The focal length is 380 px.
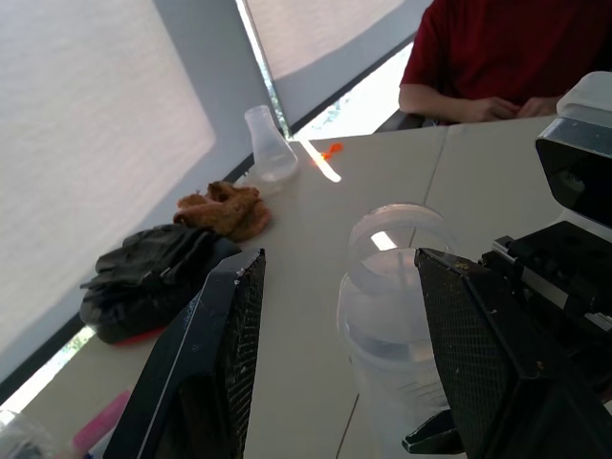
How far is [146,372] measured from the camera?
62mm

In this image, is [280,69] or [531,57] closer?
[531,57]

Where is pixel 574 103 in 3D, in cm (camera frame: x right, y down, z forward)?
(9.4, -4.4, 13.2)

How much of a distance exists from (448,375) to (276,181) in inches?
27.11

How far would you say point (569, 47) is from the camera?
0.878 metres

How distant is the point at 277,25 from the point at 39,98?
0.723 metres

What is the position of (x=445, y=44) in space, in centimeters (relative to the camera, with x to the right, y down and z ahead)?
(37.4, -50.1, 101.8)

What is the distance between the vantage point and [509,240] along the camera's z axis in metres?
0.162

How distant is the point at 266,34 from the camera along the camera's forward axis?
3.608ft

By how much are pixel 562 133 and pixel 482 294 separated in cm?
9.2

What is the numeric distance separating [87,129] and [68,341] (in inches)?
15.71

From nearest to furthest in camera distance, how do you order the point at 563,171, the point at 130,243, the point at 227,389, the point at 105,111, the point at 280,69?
1. the point at 227,389
2. the point at 563,171
3. the point at 130,243
4. the point at 105,111
5. the point at 280,69

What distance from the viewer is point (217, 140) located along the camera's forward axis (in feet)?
3.323

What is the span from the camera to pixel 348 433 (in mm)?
328

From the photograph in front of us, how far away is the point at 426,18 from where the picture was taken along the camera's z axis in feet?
3.392

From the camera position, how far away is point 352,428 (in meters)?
0.330

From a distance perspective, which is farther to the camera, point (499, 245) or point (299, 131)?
point (299, 131)

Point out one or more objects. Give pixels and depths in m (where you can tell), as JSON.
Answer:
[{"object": "table", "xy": [401, 181]}, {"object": "flask", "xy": [268, 143], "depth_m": 0.749}]
